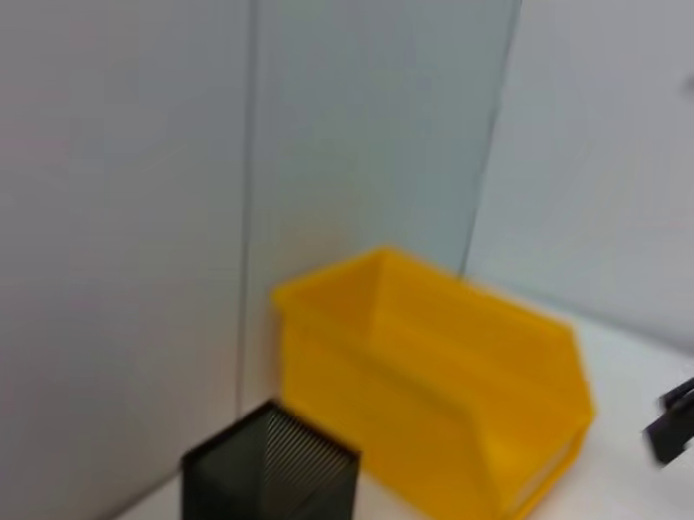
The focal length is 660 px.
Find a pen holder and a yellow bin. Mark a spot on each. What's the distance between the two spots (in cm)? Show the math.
Pen holder: pixel (272, 477), depth ≈ 40.6 cm
Yellow bin: pixel (434, 391), depth ≈ 42.1 cm
Offset in the image plane ≈ 11.2 cm
Depth offset = 42.1 − 40.6 = 1.5 cm
Total distance = √(offset in the image plane² + depth offset²) = √(11.2² + 1.5²) = 11.3 cm
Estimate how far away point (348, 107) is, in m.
0.52
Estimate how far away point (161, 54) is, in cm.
36.4
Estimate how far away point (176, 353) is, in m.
0.45
